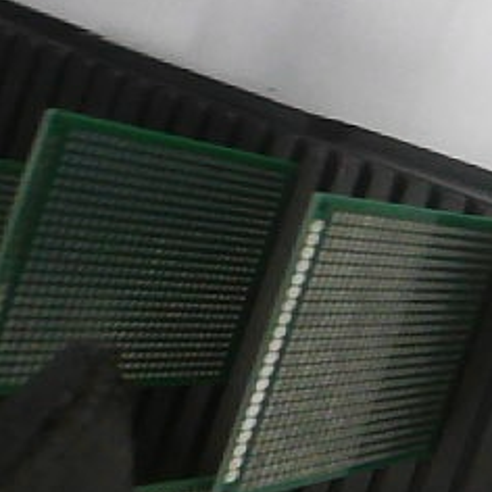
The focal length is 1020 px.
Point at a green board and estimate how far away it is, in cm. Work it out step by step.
Location: (370, 328)
Endpoints: (321, 481), (409, 207)
Size in pixels = √((409 - 321)² + (481 - 207)²) = 288 px
True size ≈ 6.0 cm
Depth = focal length × true size / size in pixels = 1020 × 6.0 / 288 = 21.2 cm
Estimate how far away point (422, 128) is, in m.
0.289
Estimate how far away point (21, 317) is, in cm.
21.3
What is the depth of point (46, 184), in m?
0.208
